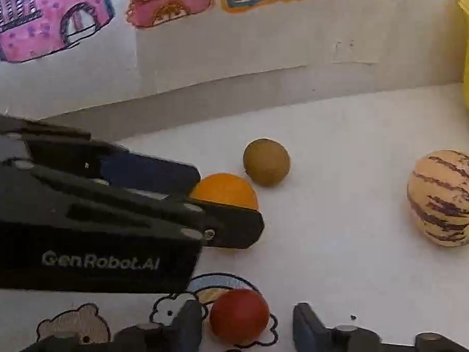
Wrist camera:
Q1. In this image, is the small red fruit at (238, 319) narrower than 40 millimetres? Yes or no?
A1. yes

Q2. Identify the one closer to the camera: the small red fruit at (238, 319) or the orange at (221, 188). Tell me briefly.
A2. The small red fruit, I think.

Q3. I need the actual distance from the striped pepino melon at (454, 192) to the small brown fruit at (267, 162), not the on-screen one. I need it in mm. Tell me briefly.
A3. I'd say 102 millimetres.

